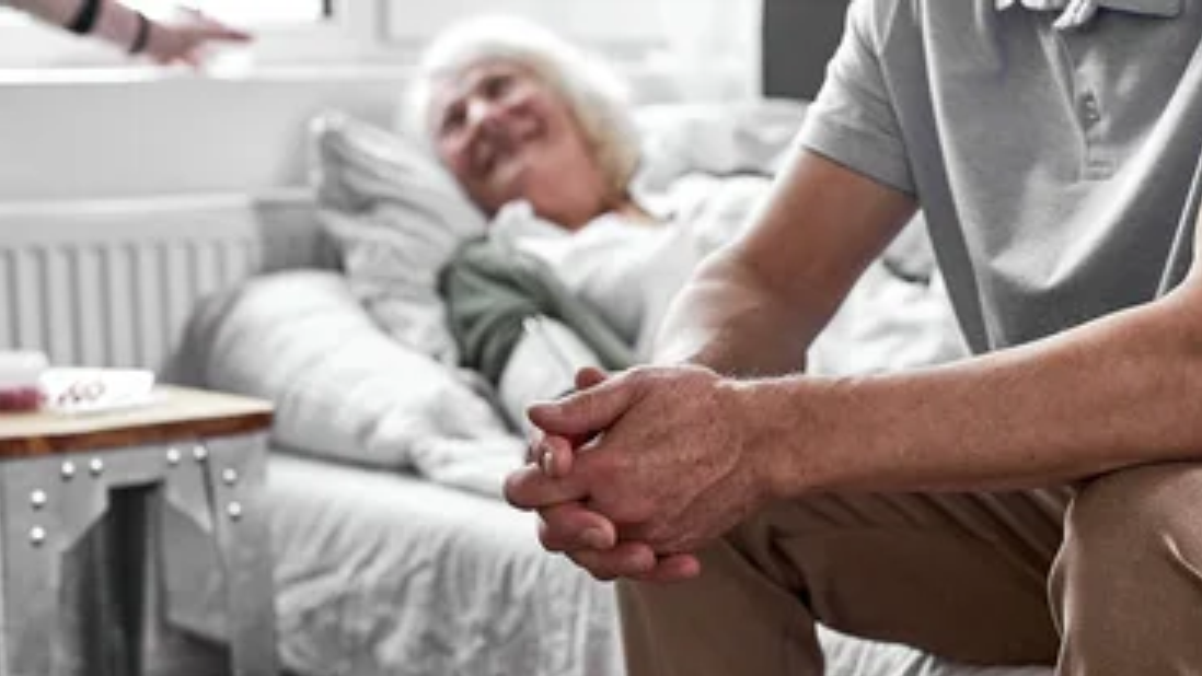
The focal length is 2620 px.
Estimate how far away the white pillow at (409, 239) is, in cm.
281.2
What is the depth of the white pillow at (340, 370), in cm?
267.2
